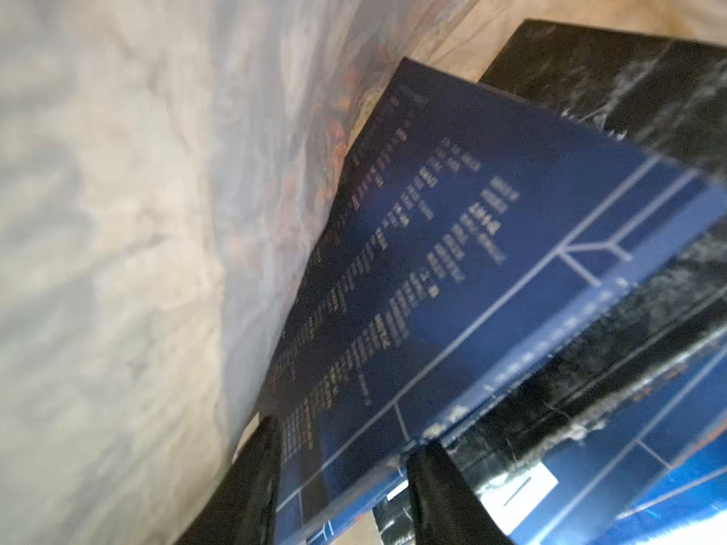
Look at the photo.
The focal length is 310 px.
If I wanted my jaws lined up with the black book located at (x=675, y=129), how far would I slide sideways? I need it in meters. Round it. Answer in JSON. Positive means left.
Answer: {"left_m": -0.11}
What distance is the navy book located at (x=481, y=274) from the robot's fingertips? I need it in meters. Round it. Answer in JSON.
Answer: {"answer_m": 0.06}
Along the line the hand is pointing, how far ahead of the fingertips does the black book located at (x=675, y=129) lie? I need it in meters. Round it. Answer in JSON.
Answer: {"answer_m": 0.05}
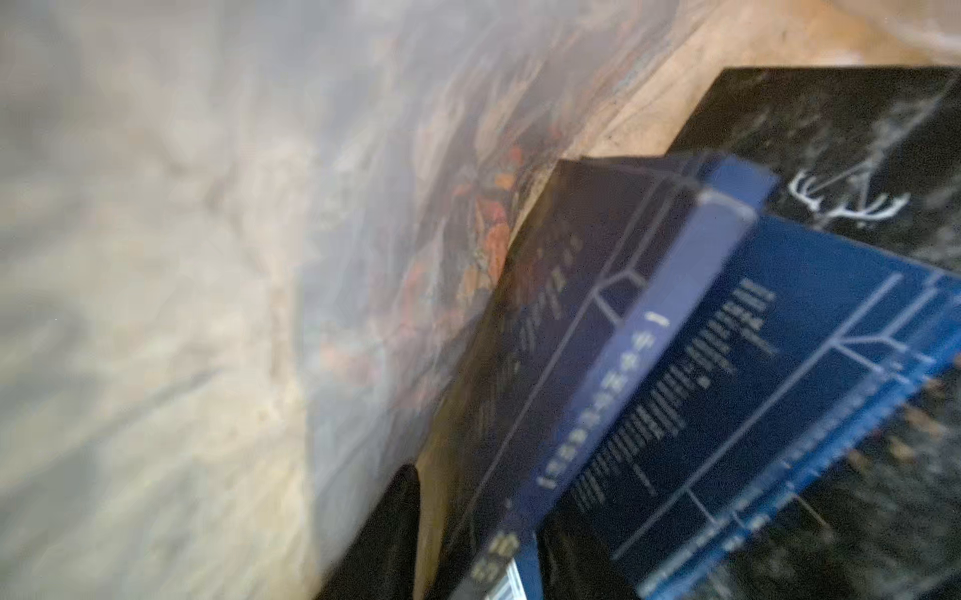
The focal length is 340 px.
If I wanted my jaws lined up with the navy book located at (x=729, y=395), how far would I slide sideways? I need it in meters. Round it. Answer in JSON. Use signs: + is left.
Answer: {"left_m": -0.07}
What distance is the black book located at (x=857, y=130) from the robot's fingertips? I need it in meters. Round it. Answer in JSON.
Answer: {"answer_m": 0.15}
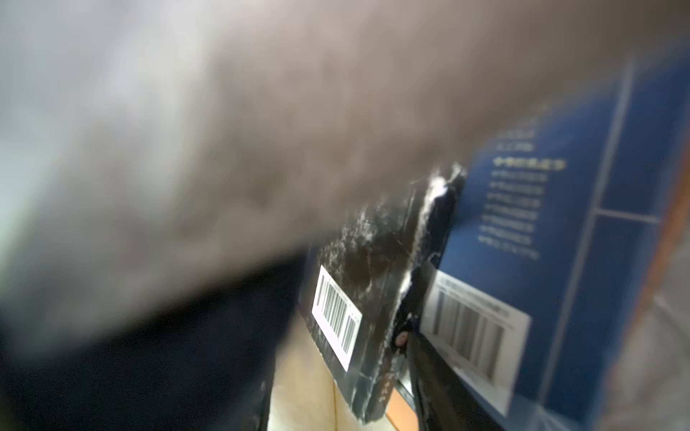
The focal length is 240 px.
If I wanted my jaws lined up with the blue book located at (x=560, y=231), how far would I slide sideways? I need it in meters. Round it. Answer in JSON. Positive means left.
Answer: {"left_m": -0.06}
